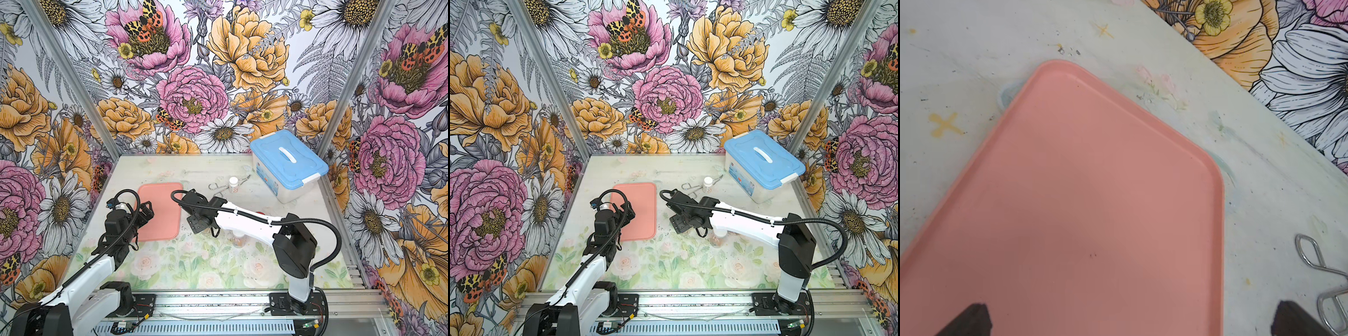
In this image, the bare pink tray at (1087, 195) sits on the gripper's left.
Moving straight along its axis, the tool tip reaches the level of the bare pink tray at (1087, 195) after 15 cm.
